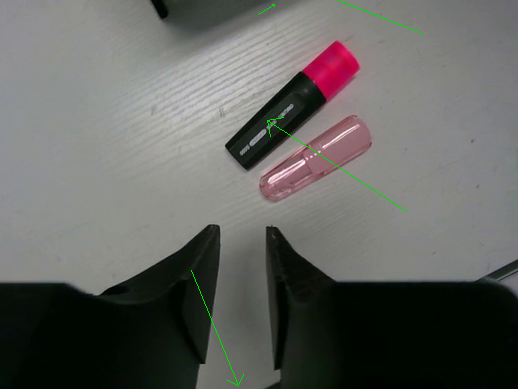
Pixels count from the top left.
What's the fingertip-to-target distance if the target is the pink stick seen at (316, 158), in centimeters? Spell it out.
ten centimetres
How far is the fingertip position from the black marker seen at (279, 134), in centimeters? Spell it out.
nine centimetres
